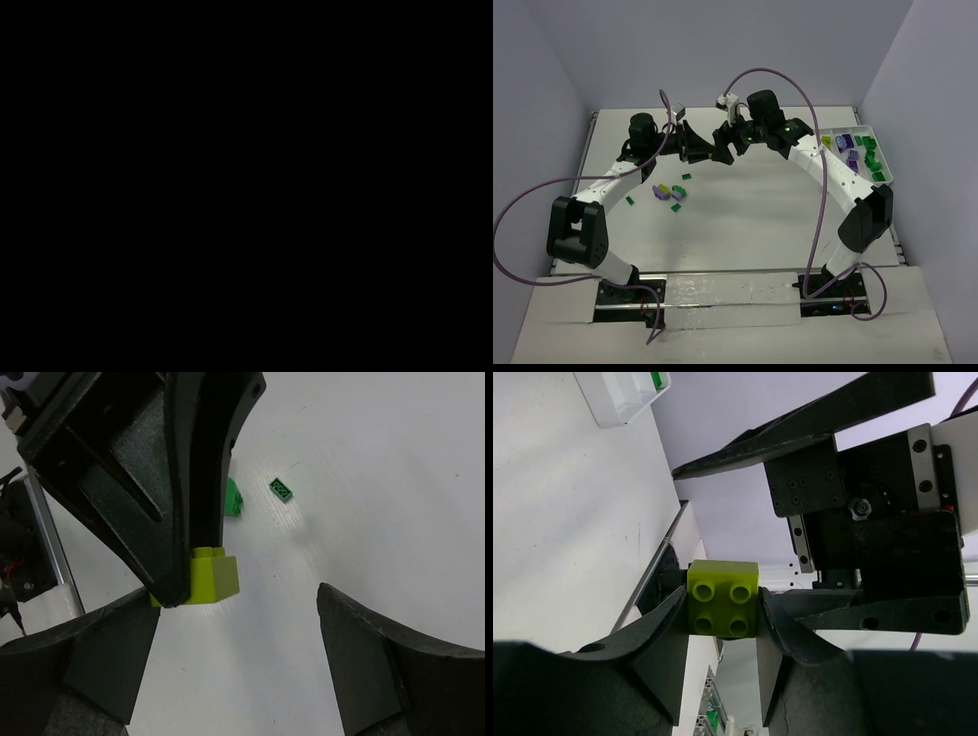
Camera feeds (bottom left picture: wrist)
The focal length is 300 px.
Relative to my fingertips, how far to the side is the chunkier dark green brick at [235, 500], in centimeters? Left: 1.5 cm.
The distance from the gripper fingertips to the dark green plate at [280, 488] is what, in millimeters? ~289 mm.
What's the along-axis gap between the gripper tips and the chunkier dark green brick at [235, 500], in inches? ~9.1 in.
